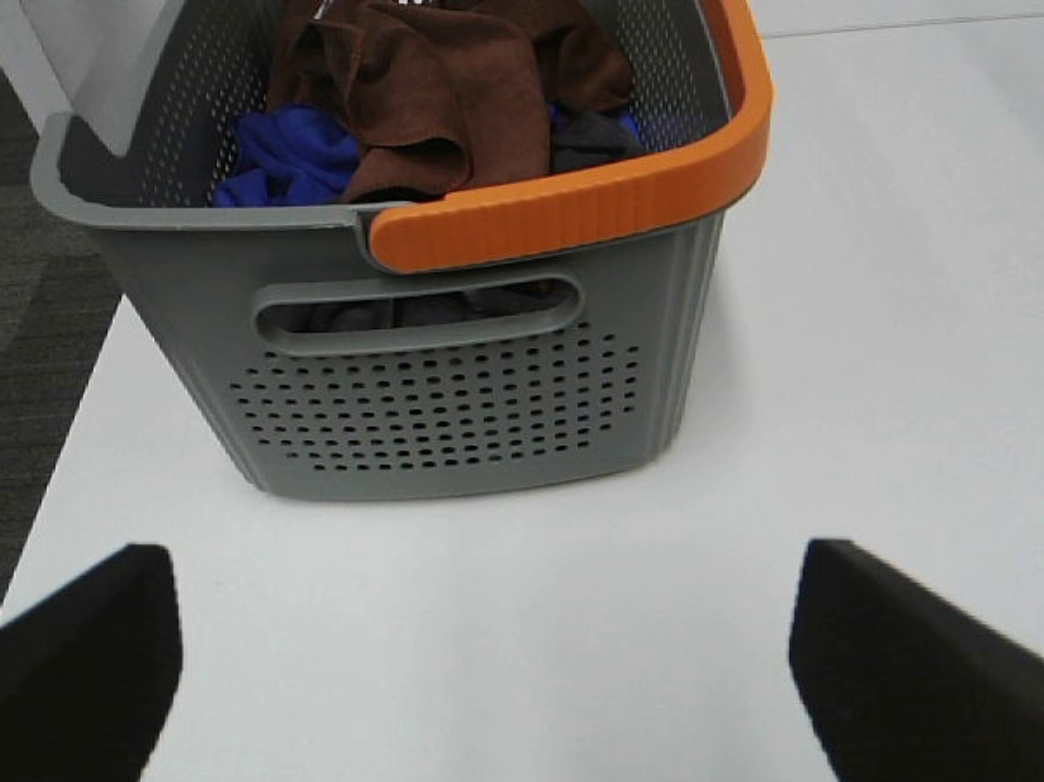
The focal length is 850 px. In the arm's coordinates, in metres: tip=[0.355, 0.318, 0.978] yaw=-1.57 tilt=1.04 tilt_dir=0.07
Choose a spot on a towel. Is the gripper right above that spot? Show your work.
Towel: at (439, 78)
Going straight down, the gripper lands: below the picture
Error right in the picture ≈ -0.037 m
Error up in the picture ≈ 0.358 m
Picture right, in the arm's axes = (cos(yaw), sin(yaw)) = (cos(-1.57), sin(-1.57)) = (0.001, -1.000)
Picture up, in the arm's axes = (-sin(yaw), cos(yaw)) = (1.000, 0.001)
Move = error right × picture right + error up × picture up = -0.037 × (0.001, -1.000) + 0.358 × (1.000, 0.001) = (0.358, 0.037) m
Target = tip + move = (0.355, 0.318) + (0.358, 0.037) = (0.713, 0.355) m
Length of the move = √(0.358² + 0.037²) = 0.360 m
Lined up (within 0.02 m)? 0.360 ≥ 0.02, so no
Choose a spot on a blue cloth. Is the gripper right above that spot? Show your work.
Blue cloth: at (290, 156)
Going straight down, the gripper lands: below the picture
Error right in the picture ≈ -0.125 m
Error up in the picture ≈ 0.345 m
Picture right, in the arm's axes = (cos(yaw), sin(yaw)) = (cos(-1.57), sin(-1.57)) = (0.001, -1.000)
Picture up, in the arm's axes = (-sin(yaw), cos(yaw)) = (1.000, 0.001)
Move = error right × picture right + error up × picture up = -0.125 × (0.001, -1.000) + 0.345 × (1.000, 0.001) = (0.345, 0.125) m
Target = tip + move = (0.355, 0.318) + (0.345, 0.125) = (0.700, 0.443) m
Length of the move = √(0.345² + 0.125²) = 0.367 m
Lined up (within 0.02 m)? 0.367 ≥ 0.02, so no
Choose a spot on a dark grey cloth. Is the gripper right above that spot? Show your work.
Dark grey cloth: at (585, 141)
Going straight down, the gripper lands: below the picture
Error right in the picture ≈ 0.040 m
Error up in the picture ≈ 0.365 m
Picture right, in the arm's axes = (cos(yaw), sin(yaw)) = (cos(-1.57), sin(-1.57)) = (0.001, -1.000)
Picture up, in the arm's axes = (-sin(yaw), cos(yaw)) = (1.000, 0.001)
Move = error right × picture right + error up × picture up = 0.040 × (0.001, -1.000) + 0.365 × (1.000, 0.001) = (0.365, -0.040) m
Target = tip + move = (0.355, 0.318) + (0.365, -0.040) = (0.720, 0.278) m
Length of the move = √(0.365² + (-0.040)²) = 0.367 m
Lined up (within 0.02 m)? 0.367 ≥ 0.02, so no
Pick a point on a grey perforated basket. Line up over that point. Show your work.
Grey perforated basket: at (456, 408)
Going straight down, the gripper lands: below the picture
Error right in the picture ≈ -0.027 m
Error up in the picture ≈ 0.165 m
Picture right, in the arm's axes = (cos(yaw), sin(yaw)) = (cos(-1.57), sin(-1.57)) = (0.001, -1.000)
Picture up, in the arm's axes = (-sin(yaw), cos(yaw)) = (1.000, 0.001)
Move = error right × picture right + error up × picture up = -0.027 × (0.001, -1.000) + 0.165 × (1.000, 0.001) = (0.165, 0.027) m
Target = tip + move = (0.355, 0.318) + (0.165, 0.027) = (0.520, 0.345) m
Length of the move = √(0.165² + 0.027²) = 0.167 m
Lined up already (within 0.02 m)? 0.167 ≥ 0.02, so no
